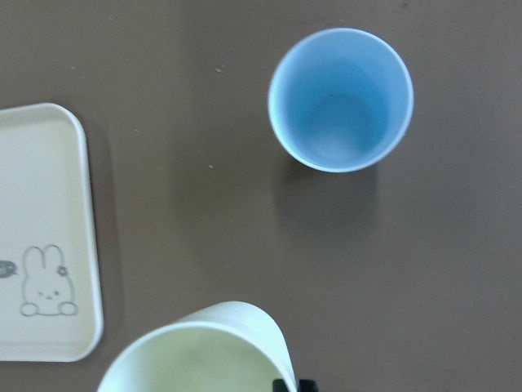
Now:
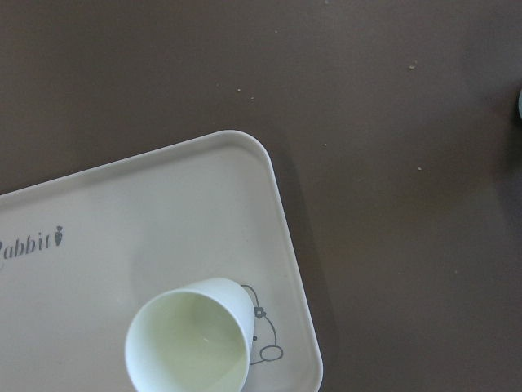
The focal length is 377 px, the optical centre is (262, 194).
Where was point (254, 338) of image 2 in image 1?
[56, 293]
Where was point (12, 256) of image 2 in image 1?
out of view
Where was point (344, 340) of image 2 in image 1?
[128, 308]
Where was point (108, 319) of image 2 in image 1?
out of view
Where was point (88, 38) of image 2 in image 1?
out of view
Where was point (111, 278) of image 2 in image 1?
out of view
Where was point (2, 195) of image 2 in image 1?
out of view
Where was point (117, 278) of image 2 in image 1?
out of view
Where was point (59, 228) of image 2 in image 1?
out of view
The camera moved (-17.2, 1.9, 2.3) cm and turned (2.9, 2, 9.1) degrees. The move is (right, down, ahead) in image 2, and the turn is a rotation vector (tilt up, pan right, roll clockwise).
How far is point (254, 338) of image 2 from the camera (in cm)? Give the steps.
Match in image 1: (56, 293)
Lens distortion: small
With the camera's turn undone = (56, 293) rotated by (-2.9, -2, -9.1) degrees = (56, 350)
Parallax in x = 56 - 254 = -198 px
Pixels from centre = 56 - 262 = -206 px
Depth = (focal length * move right - pixels from centre * move ahead) / parallax = (377 * (-17.2) - (-206) * 2.3) / (-198) = (-6484.4 - (-473.8)) / (-198) = -6010.6 / (-198) = 30.4 cm
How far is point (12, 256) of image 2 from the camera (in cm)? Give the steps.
Match in image 1: out of view, so can't triangulate
Estimated depth: about 33.3 cm
